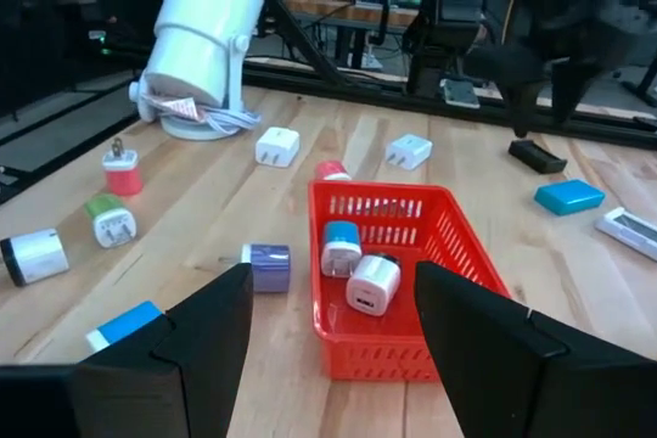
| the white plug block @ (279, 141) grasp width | 0.045 m |
